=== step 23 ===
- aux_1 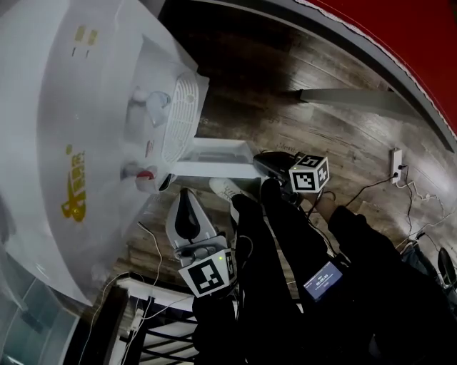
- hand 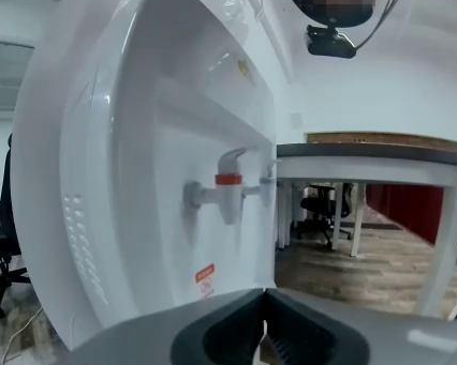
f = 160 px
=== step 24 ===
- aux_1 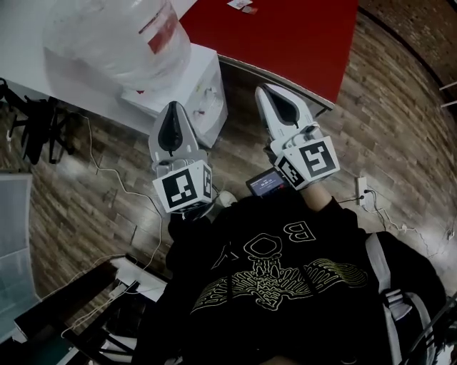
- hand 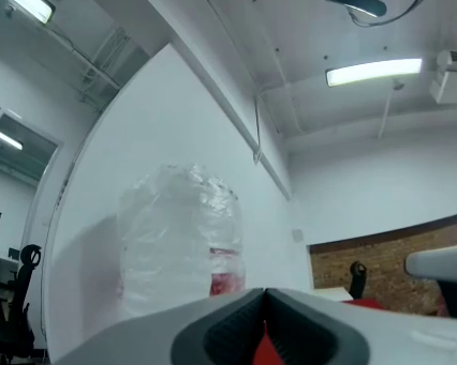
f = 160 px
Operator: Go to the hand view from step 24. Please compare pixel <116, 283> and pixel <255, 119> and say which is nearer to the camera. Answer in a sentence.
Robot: That's pixel <116, 283>.
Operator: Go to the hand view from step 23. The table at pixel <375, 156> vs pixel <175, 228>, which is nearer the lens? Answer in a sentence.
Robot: Pixel <175, 228> sits closer.
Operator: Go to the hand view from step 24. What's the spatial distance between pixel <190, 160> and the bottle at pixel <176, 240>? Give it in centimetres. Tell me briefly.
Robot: Around 46.9 centimeters, point to point.
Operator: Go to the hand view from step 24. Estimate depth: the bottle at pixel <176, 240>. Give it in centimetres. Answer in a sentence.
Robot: I'd estimate 23.9 centimeters.
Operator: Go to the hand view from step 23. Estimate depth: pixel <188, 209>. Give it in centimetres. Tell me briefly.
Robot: Maybe 15.4 centimeters.
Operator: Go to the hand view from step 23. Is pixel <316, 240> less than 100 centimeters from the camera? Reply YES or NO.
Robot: NO
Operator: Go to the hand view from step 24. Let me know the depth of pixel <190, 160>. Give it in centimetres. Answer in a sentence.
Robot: Pixel <190, 160> sits about 66.7 centimeters away.
